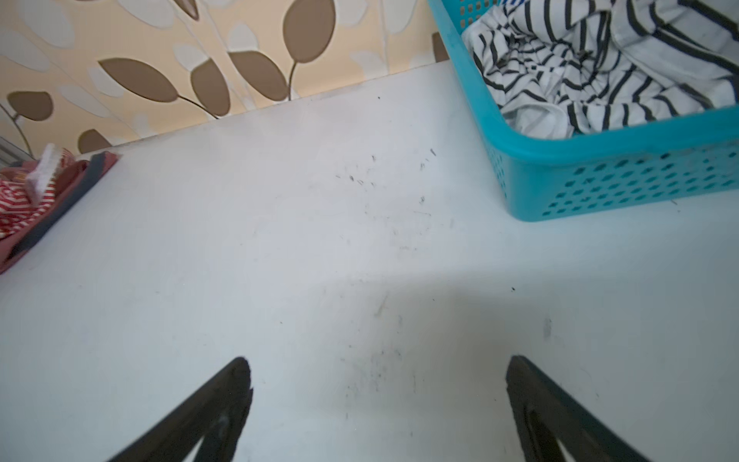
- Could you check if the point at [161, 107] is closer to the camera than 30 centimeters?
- nope
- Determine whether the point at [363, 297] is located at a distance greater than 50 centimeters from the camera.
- nope
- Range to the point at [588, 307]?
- 17.6 centimeters
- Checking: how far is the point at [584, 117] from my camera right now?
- 23.5 centimeters
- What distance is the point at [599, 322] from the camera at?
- 17.0 centimeters
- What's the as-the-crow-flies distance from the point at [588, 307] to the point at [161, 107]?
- 69.3 centimeters
